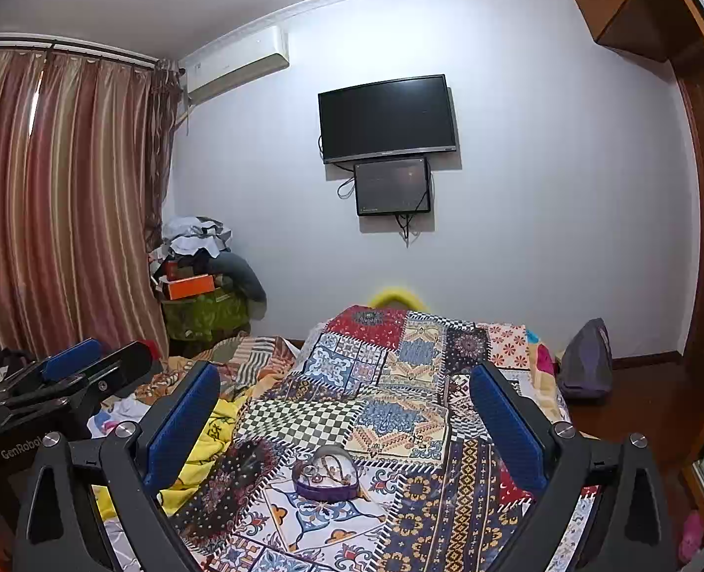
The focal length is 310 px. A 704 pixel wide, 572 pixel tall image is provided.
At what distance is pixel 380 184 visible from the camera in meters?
1.523

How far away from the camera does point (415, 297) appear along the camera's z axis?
1.692 meters

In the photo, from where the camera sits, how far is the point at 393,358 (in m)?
0.880

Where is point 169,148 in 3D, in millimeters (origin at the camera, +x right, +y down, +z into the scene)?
(-1444, -1098, 1934)

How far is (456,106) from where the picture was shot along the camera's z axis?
1355 millimetres

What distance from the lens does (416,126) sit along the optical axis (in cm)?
139.5

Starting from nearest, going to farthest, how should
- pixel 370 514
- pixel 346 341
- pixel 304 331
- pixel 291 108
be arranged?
pixel 370 514
pixel 346 341
pixel 291 108
pixel 304 331

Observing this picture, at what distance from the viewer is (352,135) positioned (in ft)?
4.942

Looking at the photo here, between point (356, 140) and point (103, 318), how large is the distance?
1.843 m

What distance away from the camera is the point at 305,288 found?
1892 millimetres

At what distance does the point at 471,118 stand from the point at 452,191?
42.3 cm

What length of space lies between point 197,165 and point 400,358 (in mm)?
2023

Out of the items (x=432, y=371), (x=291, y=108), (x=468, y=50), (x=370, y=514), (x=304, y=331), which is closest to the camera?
(x=370, y=514)

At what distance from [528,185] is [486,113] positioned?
44.0 centimetres

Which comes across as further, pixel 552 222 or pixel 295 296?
pixel 295 296

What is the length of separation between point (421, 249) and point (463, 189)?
0.398 metres

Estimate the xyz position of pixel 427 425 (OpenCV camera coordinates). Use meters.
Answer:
(0.137, 0.252, 0.500)

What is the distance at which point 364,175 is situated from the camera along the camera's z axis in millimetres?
1538

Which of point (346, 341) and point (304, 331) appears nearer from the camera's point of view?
point (346, 341)

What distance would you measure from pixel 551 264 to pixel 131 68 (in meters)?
3.155

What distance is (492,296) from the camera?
1546mm

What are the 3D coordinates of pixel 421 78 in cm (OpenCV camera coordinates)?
(38.0, -109.3, 131.2)

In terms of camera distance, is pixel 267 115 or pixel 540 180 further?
pixel 267 115
